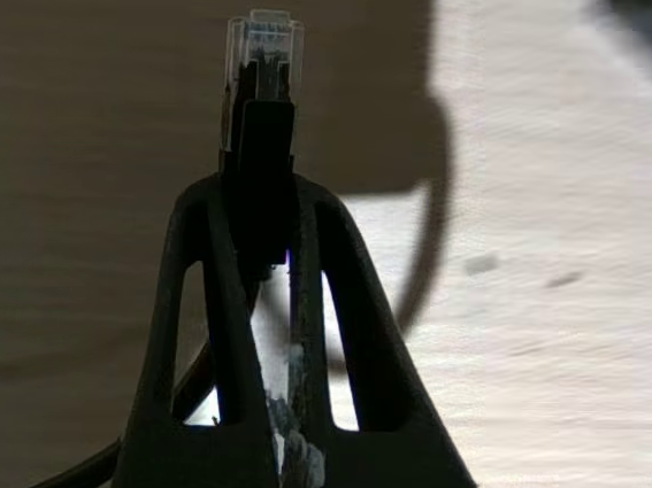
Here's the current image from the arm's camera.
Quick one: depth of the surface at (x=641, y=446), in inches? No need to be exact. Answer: 9 inches
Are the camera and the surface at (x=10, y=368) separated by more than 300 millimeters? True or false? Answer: false
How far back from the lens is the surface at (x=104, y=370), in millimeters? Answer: 190 millimeters
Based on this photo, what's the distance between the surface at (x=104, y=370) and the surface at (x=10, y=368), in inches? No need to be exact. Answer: 1 inch
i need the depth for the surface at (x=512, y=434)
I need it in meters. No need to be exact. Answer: 0.23 meters
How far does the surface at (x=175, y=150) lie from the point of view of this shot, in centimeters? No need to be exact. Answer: 18 centimeters
